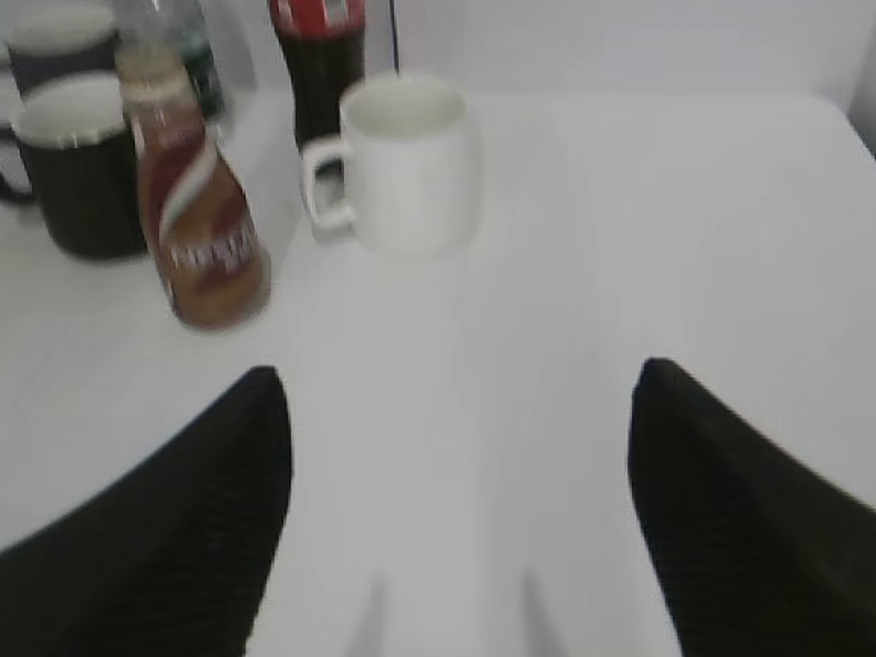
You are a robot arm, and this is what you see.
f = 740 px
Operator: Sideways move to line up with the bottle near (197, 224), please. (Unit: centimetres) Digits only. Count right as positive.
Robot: -12.8
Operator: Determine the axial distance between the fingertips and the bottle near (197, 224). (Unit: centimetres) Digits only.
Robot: 25.1
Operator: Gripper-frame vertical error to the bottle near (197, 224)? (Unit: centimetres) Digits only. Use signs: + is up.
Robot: -6.2
